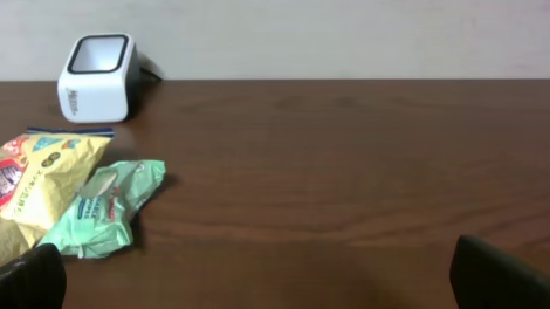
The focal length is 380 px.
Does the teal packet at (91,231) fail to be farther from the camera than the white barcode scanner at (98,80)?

yes

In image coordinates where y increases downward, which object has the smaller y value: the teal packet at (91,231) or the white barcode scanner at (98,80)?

the white barcode scanner

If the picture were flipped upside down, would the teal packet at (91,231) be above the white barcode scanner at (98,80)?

yes

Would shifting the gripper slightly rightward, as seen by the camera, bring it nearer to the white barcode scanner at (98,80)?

no

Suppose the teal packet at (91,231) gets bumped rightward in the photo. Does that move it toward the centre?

yes

